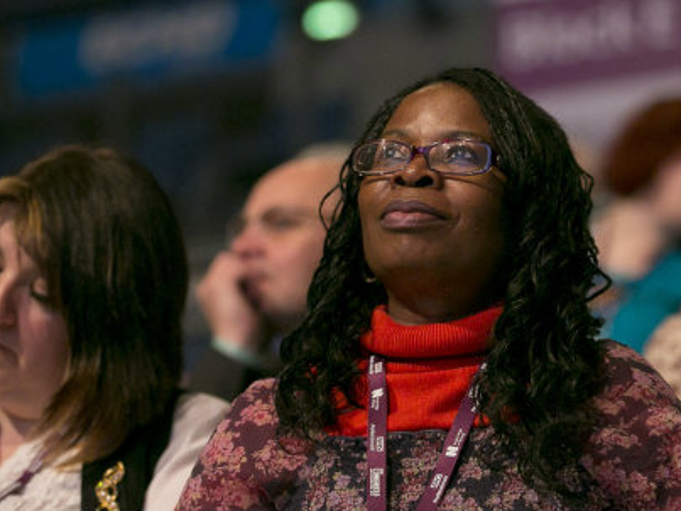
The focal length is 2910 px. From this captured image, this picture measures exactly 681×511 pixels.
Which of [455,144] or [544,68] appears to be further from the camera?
[544,68]

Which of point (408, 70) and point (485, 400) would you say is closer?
point (485, 400)

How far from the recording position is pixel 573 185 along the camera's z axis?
4.45 m

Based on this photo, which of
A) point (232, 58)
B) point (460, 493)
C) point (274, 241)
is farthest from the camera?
point (232, 58)

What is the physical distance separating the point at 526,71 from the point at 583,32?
456 millimetres

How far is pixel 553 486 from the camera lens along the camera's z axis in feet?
13.2

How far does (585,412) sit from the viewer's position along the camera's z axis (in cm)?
415

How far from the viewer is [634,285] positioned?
891 cm

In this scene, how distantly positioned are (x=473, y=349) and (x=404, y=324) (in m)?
0.17

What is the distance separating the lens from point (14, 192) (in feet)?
19.0

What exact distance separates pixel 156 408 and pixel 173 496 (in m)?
0.39

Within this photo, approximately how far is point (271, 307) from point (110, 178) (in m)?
1.76

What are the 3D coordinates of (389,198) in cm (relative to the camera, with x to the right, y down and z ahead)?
(7, -8, 434)

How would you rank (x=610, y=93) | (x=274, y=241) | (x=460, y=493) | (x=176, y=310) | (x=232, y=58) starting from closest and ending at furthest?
(x=460, y=493) → (x=176, y=310) → (x=274, y=241) → (x=610, y=93) → (x=232, y=58)

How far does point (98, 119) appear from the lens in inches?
713

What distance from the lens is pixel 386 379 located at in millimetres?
4325

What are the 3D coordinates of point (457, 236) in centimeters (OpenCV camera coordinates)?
(17, -3, 428)

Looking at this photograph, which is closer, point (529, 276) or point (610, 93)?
point (529, 276)

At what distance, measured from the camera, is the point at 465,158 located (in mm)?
4333

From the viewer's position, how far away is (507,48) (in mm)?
14780

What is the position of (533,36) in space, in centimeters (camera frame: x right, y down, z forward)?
(97, -110, 1459)

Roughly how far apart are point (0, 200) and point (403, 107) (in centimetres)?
152

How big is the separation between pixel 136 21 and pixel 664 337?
11447 millimetres
